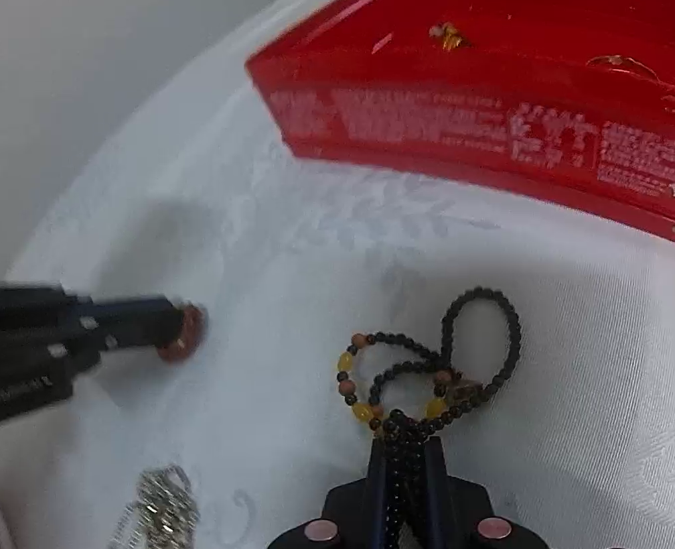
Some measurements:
- Estimate the distance between the camera and the spot at pixel x=149, y=238.
- 0.265 metres.
- Which is closest to the camera between the spot at pixel x=657, y=136 and the spot at pixel x=434, y=131?
- The spot at pixel x=657, y=136.
- How far away does the spot at pixel x=287, y=129 sit from the point where this was shot?
- 0.224 metres.
- Tell me the distance between the spot at pixel x=657, y=136 and the spot at pixel x=414, y=265.
- 0.106 metres.
- From the camera, how far is the spot at pixel x=539, y=245?
- 0.147 metres.
